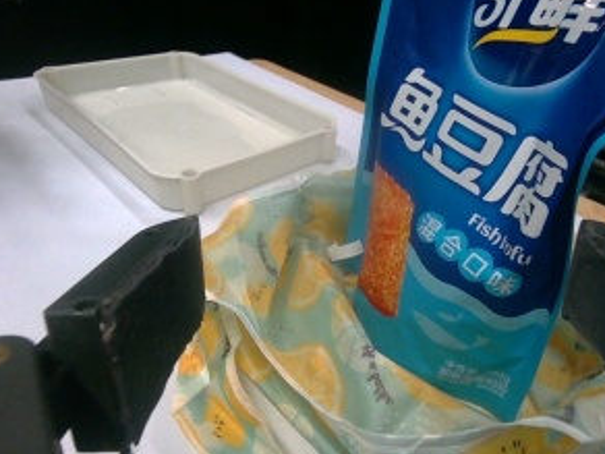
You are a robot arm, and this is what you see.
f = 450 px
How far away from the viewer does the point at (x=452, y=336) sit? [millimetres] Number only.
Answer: 223
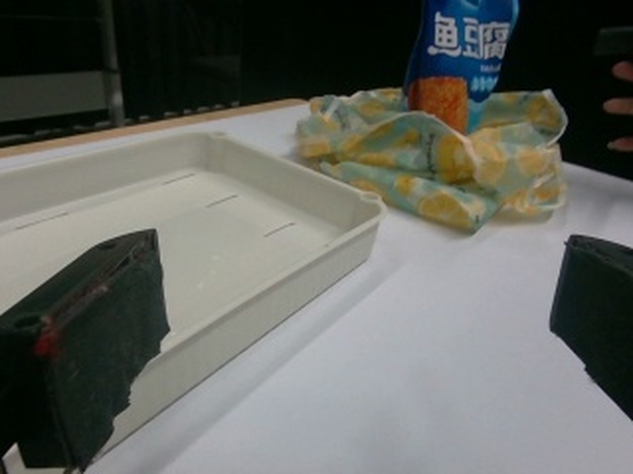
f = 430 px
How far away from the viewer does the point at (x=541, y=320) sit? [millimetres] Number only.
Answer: 273
